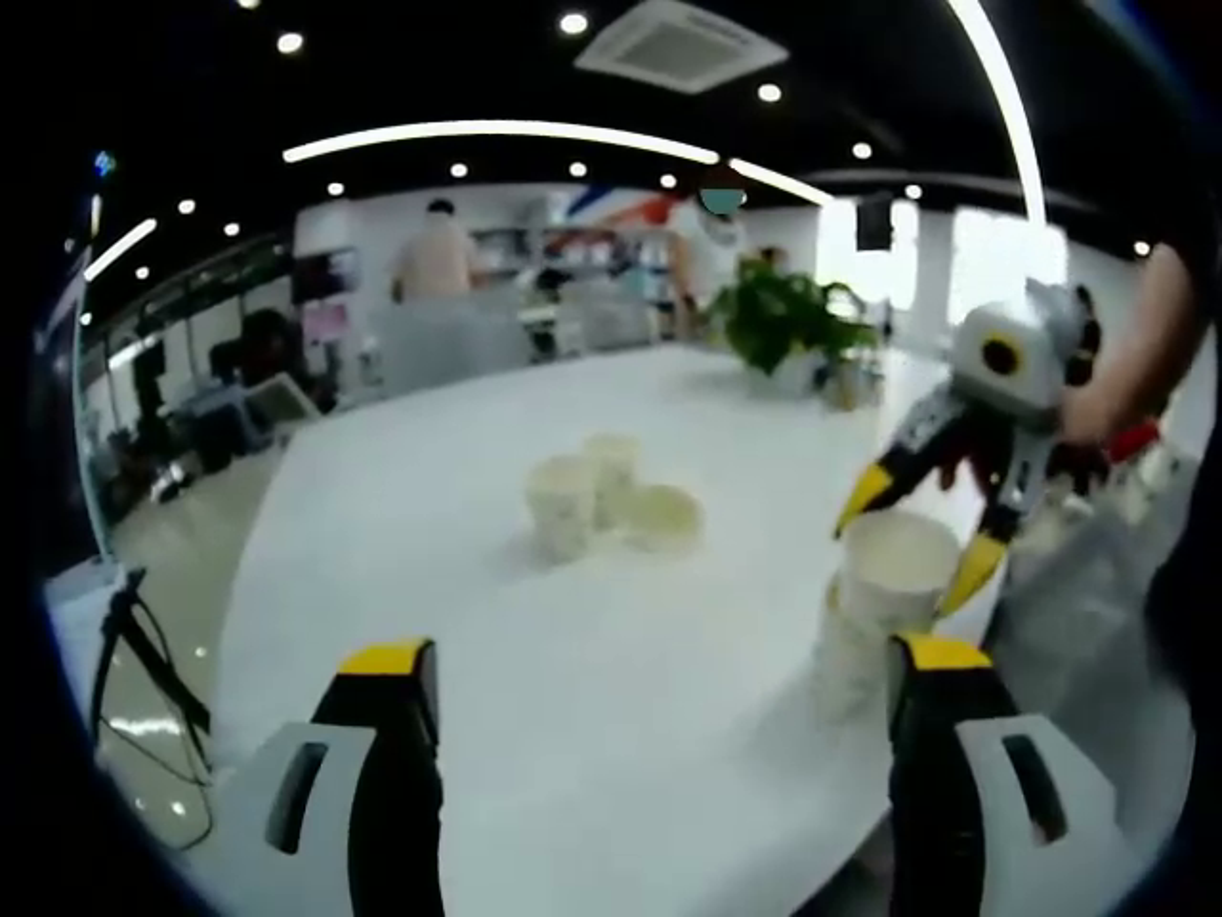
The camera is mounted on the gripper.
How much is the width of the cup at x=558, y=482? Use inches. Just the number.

2.3

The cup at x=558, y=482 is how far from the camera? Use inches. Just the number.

14.1

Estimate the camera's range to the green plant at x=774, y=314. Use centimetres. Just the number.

74.0

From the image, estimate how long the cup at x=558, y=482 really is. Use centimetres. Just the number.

9.9

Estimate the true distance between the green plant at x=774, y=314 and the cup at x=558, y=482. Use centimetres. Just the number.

59.5

